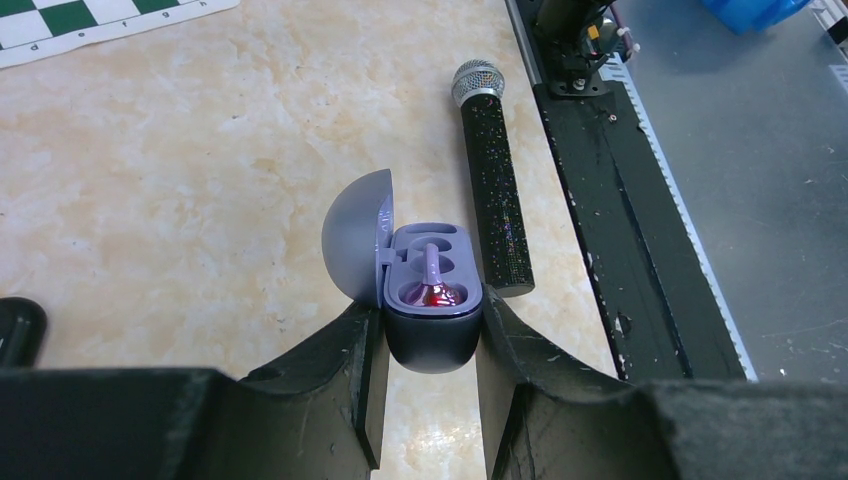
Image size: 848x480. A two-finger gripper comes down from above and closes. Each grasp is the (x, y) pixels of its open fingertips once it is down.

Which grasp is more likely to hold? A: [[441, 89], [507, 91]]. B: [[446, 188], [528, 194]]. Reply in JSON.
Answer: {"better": "B", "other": "off_balance"}

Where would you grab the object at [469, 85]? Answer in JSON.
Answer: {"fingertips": [[450, 165], [515, 163]]}

